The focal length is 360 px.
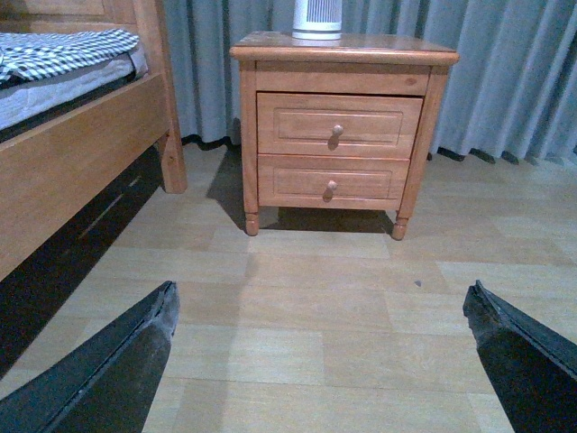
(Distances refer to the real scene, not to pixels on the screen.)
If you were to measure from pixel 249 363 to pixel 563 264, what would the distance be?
837mm

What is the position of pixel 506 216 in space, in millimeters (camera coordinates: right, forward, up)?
(686, 1124, 15)

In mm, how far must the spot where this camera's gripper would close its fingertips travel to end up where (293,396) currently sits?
569

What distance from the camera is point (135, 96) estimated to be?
32.39 inches

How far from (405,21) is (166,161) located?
0.878 meters

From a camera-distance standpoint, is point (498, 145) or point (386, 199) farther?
point (498, 145)

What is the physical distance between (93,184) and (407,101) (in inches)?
26.78

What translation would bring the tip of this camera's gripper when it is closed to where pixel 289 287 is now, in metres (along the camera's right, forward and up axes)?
(-0.005, 0.736, -0.131)

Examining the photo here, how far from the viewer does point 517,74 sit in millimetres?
1250

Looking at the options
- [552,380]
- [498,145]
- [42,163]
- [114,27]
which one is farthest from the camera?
[498,145]

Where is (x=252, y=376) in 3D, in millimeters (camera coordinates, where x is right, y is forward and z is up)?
(-62, 631, -272)

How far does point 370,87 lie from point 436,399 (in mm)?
626

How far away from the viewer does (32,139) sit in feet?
1.707

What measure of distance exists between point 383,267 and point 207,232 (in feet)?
1.610

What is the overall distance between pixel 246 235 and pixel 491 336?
0.943m

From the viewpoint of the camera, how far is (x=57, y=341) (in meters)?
0.664

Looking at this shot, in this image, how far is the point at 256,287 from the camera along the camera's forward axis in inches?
32.83

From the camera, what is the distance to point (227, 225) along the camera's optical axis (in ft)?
3.474

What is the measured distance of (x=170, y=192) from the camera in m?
1.213

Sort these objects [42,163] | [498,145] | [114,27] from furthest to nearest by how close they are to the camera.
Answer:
[498,145] > [114,27] > [42,163]

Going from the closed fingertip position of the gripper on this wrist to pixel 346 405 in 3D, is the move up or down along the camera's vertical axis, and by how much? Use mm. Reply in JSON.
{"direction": "down", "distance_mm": 281}

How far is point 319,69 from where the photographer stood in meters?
0.770

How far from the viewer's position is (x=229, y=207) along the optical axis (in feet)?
3.818

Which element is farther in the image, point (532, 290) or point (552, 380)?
point (532, 290)

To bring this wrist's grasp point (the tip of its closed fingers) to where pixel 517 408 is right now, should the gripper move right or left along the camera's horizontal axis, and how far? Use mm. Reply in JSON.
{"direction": "right", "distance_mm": 43}

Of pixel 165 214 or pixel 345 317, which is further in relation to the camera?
pixel 165 214

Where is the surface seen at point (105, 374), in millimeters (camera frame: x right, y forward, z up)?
(-35, 69, -29)
